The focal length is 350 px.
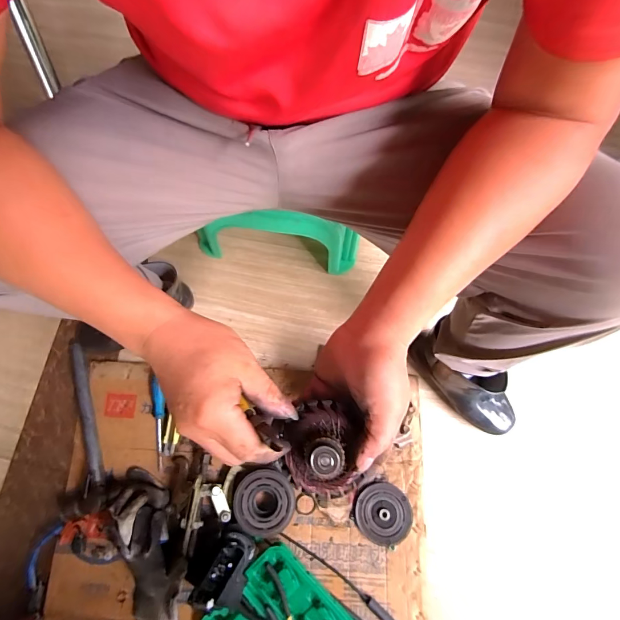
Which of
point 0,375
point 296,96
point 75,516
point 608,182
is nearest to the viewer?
point 296,96

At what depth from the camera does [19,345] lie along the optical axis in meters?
0.721

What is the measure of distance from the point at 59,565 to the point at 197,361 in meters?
0.709

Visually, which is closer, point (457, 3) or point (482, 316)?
point (457, 3)

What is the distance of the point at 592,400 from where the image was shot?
1344mm

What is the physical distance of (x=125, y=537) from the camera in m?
0.597

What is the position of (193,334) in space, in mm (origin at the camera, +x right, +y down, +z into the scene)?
(-86, 18, 249)

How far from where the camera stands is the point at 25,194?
23.5cm

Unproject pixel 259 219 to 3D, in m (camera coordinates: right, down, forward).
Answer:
(-0.092, -0.161, 0.612)

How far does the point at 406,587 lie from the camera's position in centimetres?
65.4

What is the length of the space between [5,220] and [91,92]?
237 millimetres

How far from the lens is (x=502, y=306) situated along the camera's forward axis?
0.383 metres

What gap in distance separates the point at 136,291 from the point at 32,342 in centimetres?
69.2

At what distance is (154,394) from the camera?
2.258 feet

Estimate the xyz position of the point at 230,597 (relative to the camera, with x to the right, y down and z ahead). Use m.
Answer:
(-0.136, 0.487, 0.581)

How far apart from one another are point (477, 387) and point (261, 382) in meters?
0.462

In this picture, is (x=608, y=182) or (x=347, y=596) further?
(x=347, y=596)

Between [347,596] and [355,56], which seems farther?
[347,596]

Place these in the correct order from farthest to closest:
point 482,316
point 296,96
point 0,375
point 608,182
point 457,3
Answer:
1. point 0,375
2. point 482,316
3. point 608,182
4. point 296,96
5. point 457,3

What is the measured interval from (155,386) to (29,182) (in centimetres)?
52.9

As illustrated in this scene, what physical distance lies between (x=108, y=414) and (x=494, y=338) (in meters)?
0.714

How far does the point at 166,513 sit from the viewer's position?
63.1 cm

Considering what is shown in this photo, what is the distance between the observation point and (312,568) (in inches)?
25.60
